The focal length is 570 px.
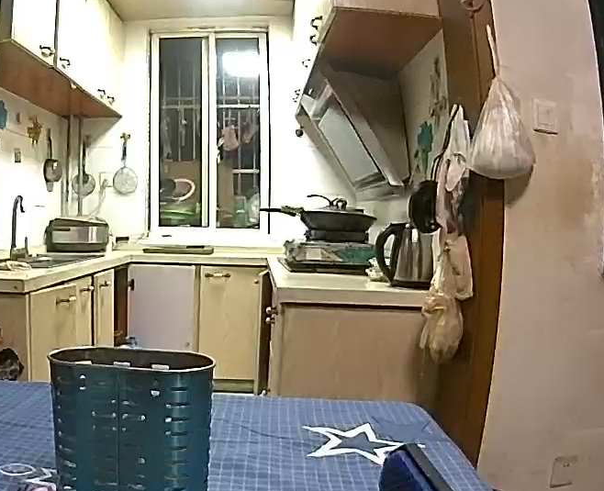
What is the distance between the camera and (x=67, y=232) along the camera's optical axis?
3110 mm

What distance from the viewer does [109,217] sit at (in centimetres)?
351.3

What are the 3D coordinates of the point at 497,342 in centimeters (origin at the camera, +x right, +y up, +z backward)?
(54.1, -24.7, -146.2)

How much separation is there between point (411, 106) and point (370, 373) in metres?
1.123

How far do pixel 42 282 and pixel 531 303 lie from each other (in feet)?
5.086

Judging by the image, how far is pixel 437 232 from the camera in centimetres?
163.2

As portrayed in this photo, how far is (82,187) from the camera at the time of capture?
3.480 m

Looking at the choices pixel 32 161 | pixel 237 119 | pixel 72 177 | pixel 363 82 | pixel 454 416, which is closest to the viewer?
pixel 454 416

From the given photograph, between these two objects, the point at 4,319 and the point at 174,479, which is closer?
the point at 174,479

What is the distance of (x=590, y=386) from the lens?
1.500 meters

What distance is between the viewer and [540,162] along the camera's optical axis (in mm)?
1458

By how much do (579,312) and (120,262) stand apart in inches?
88.47

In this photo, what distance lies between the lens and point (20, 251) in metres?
2.548

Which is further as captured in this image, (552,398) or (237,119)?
(237,119)

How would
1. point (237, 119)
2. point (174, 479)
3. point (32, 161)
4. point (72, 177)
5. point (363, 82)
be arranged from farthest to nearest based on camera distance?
point (237, 119) > point (72, 177) > point (32, 161) > point (363, 82) > point (174, 479)

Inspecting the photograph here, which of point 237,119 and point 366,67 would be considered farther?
point 237,119

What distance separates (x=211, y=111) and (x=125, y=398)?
135.42 inches

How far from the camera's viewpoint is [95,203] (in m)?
3.494

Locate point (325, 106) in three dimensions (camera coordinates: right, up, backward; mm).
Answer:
(131, 656, -2661)

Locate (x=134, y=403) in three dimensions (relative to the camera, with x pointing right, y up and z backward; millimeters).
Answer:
(-138, -134, -449)

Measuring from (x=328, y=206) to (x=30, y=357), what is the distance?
153.3cm

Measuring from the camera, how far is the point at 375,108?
2.332 m

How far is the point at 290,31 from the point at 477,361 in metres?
2.800
